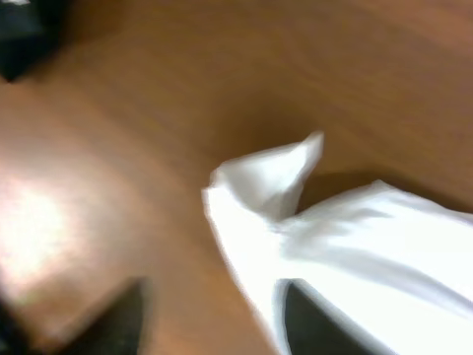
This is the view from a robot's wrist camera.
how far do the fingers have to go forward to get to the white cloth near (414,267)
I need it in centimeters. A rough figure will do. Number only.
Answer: 17
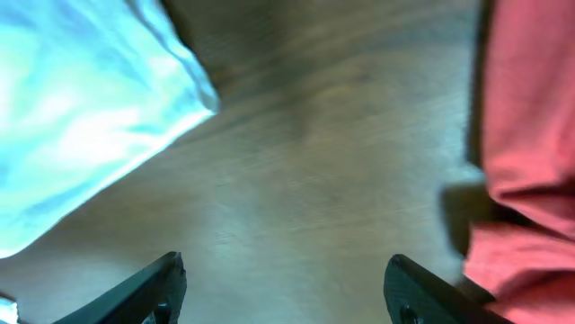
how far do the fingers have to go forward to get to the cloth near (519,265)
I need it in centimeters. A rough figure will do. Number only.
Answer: 3
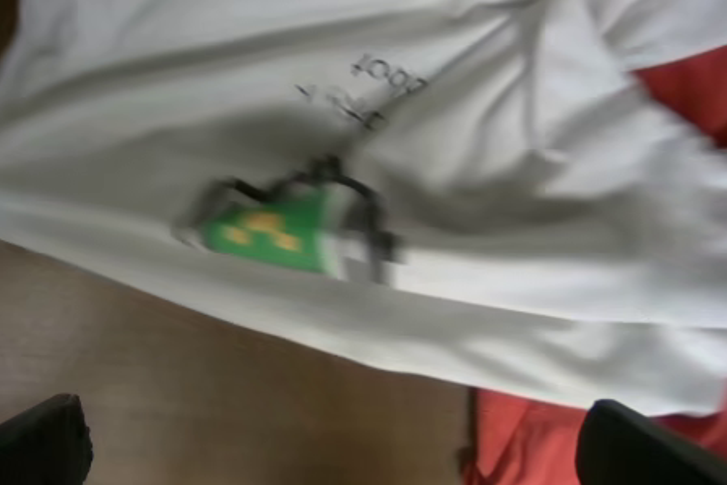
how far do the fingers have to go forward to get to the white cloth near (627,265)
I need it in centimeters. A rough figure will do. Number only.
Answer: 17
